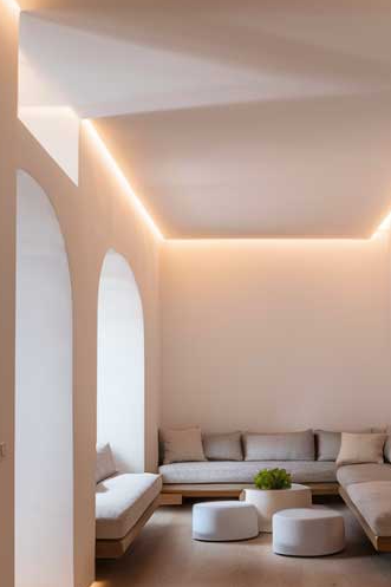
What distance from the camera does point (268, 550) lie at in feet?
20.9

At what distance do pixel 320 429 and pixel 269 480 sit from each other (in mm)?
2430

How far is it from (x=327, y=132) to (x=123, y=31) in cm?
191

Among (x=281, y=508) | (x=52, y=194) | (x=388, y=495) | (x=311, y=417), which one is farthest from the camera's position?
(x=311, y=417)

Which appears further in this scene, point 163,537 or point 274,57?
point 163,537

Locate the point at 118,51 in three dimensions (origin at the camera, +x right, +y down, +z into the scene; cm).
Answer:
(-35, -112, 423)

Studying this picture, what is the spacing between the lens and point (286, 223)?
344 inches

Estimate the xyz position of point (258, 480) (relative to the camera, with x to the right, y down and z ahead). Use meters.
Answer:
(0.54, 1.63, 7.39)

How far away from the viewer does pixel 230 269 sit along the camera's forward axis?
10.0 metres

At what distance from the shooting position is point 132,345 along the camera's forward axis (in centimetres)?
843

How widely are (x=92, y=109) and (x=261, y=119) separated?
98cm

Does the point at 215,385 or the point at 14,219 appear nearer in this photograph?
the point at 14,219

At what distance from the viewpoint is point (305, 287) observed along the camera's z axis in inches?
389

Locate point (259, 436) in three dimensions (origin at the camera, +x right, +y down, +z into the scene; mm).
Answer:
(710, 1592, 9468)

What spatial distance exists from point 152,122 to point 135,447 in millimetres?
3896

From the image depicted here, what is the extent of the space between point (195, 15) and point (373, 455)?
5883mm

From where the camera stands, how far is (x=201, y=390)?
9.92 meters

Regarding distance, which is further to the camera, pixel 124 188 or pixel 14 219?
pixel 124 188

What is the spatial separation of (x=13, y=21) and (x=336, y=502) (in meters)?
6.37

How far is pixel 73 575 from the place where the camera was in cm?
489

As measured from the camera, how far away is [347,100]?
489cm

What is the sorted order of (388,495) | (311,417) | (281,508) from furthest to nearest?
1. (311,417)
2. (281,508)
3. (388,495)

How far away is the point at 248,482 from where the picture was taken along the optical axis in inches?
338
